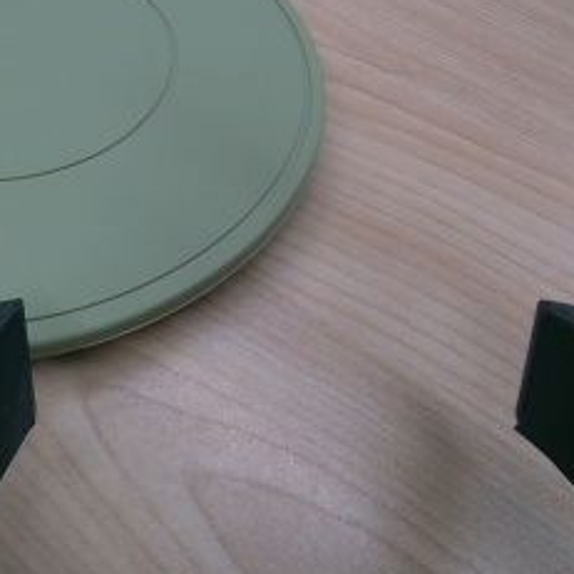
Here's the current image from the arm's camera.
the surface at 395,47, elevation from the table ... 0.00 meters
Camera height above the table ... 0.11 meters
